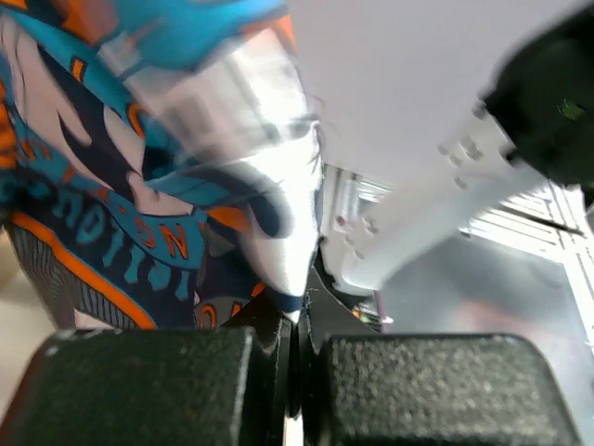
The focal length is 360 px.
[request] the depth at the surface at x=418, y=149?
[reply] Around 24 inches.
[request] What's the distance from my viewpoint to the surface at x=348, y=82?
[reply] Around 22 inches.
[request] What depth would a depth sensor at the camera report for the surface at x=510, y=256?
[reply] Around 25 inches.
[request] At what distance from the camera does the surface at x=480, y=225 appear?
[reply] Around 27 inches.
[request] In this picture, how far from the camera is the surface at x=474, y=251?
[reply] Around 25 inches.
[request] Next: depth of the surface at x=319, y=114 minus depth of the surface at x=485, y=119.
[reply] Around 13 inches.
